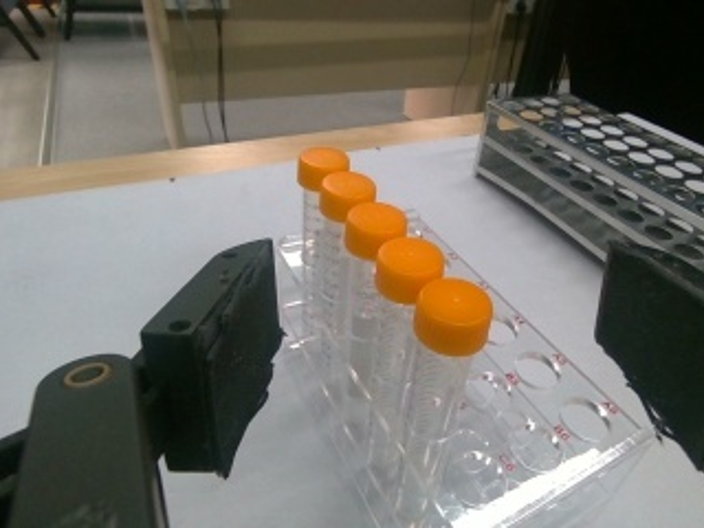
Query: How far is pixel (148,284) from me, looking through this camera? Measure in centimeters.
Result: 30.9cm
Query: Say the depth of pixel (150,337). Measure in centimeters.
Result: 6.8cm
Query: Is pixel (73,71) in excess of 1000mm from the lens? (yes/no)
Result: Yes
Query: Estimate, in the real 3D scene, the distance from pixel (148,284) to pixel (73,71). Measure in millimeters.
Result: 3027mm
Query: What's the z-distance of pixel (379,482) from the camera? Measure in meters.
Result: 0.208m
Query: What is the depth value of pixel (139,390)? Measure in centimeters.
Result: 6.4cm
